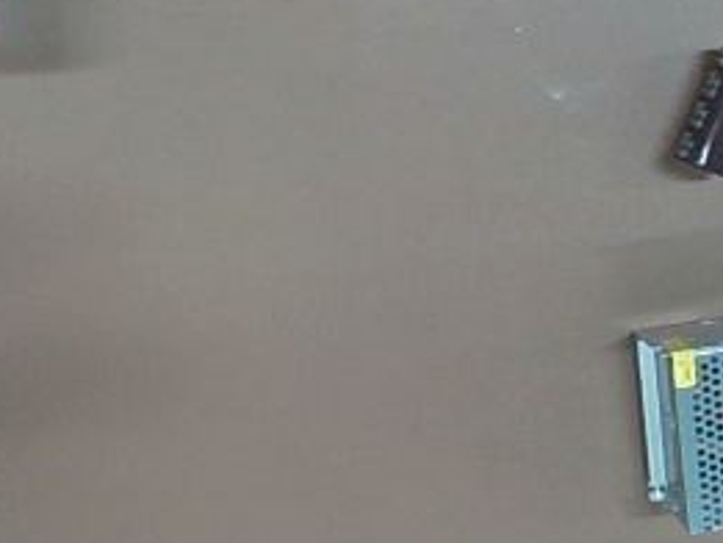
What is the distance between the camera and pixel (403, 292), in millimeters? About 572 millimeters from the camera.
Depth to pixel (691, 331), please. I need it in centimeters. It's roughly 58.3 centimeters from the lens.
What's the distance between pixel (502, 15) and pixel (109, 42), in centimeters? Just about 19.7 centimeters.
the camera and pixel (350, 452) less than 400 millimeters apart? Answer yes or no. No
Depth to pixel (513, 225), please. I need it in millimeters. Pixel (513, 225) sits about 571 millimeters away.
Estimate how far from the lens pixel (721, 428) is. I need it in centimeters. I'd say 56.9 centimeters.
